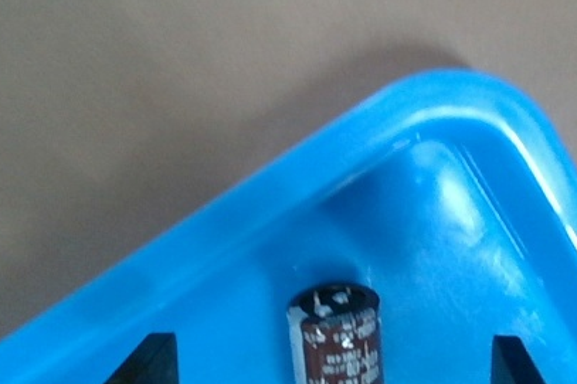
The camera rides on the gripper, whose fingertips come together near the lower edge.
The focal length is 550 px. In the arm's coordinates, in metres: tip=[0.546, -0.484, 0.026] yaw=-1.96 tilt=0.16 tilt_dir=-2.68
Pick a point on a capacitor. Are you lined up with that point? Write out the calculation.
Capacitor: at (336, 369)
Where the gripper would land: (333, 358)
Offset right in the picture ≈ 0.001 m
Offset up in the picture ≈ -0.004 m
Picture right, in the arm's axes = (cos(yaw), sin(yaw)) = (cos(-1.96), sin(-1.96)) = (-0.379, -0.925)
Picture up, in the arm's axes = (-sin(yaw), cos(yaw)) = (0.925, -0.379)
Move = offset right * picture right + offset up * picture up = 0.001 * (-0.379, -0.925) + (-0.004) * (0.925, -0.379) = (-0.004, 0.001) m
Target = tip + move = (0.546, -0.484) + (-0.004, 0.001) = (0.542, -0.483) m
Distance to move = sqrt((-0.004)^2 + 0.001^2) = 0.004 m
Lined up (within 0.02 m)? 0.004 < 0.02, so yes
